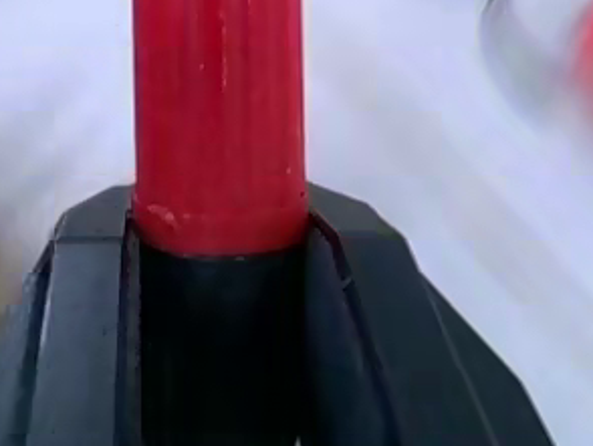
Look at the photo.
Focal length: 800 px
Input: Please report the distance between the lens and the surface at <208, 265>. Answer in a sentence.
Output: The estimated depth of the surface at <208, 265> from the camera is 7.8cm.
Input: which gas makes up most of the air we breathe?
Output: nitrogen
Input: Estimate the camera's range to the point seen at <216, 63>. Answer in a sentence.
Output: The range from the camera to the point seen at <216, 63> is 7.5cm.
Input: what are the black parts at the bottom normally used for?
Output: they're gripper fingers, used for grabbing and holding things.
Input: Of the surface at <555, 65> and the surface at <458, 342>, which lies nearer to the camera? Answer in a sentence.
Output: The surface at <555, 65> and the surface at <458, 342> differ in depth, and the closer of them is the surface at <458, 342>.
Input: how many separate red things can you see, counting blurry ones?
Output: there are two, one up close and a blurry one at the right edge.
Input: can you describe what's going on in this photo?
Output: a black gripper is seen up close with a smooth red cylinder between its fingers. the background is a pale, blurry surface, and something grey and red is out of focus in the top right corner.
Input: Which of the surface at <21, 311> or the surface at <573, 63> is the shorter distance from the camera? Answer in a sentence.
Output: Comparing how far the surface at <21, 311> and the surface at <573, 63> are from the camera, the nearer is the surface at <21, 311>.
